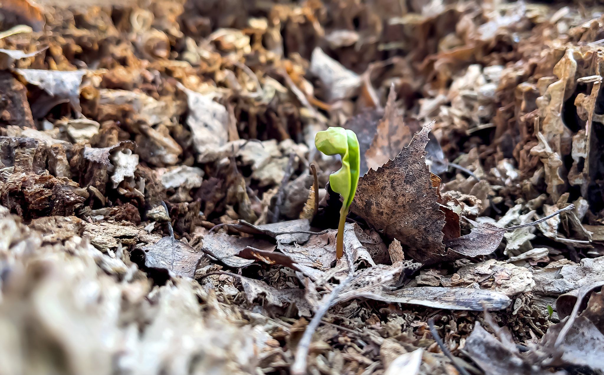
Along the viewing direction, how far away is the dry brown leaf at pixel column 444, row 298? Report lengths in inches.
4.7in
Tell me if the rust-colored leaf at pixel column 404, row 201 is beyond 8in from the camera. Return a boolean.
false
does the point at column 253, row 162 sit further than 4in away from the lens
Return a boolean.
true
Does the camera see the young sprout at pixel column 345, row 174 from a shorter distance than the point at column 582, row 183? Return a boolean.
true
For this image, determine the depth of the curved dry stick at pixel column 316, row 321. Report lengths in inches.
3.8in
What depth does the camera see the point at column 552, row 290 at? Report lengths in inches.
5.0in
